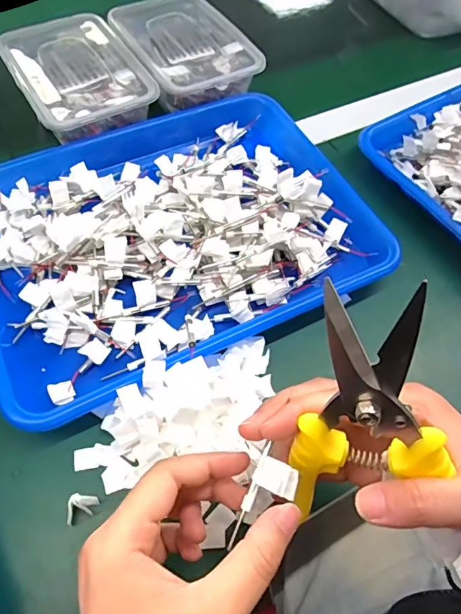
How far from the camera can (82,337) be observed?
345 mm

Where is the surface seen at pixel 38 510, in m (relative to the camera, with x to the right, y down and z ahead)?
(-0.125, 0.133, 0.293)

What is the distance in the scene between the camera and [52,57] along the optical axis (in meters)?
0.455

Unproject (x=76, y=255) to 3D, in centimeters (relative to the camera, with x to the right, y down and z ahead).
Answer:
(-12.1, -4.0, 35.6)

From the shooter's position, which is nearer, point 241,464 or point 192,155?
point 241,464

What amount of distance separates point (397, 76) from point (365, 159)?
29.7cm

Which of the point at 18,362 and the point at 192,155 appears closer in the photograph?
the point at 18,362

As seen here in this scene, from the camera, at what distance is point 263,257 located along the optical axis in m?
0.369

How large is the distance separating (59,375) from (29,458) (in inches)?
2.39

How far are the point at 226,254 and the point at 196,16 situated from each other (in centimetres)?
30.9

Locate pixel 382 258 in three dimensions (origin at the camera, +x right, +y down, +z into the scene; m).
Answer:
(0.130, -0.041, 0.390)

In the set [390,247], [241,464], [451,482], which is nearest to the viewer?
[451,482]

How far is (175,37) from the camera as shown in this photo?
48.6 cm

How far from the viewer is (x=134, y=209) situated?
37.9 cm

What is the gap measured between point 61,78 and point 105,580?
43.9 cm

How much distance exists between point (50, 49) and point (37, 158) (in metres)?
0.128

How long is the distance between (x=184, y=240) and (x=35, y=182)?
16.3 centimetres

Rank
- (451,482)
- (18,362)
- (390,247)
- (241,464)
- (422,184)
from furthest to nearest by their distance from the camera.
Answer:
(422,184)
(390,247)
(18,362)
(241,464)
(451,482)

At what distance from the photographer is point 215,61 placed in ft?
1.580

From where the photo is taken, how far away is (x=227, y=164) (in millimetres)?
430

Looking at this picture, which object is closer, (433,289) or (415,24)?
(433,289)

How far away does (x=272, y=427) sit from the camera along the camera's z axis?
21.1 centimetres

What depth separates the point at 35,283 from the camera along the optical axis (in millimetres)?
363
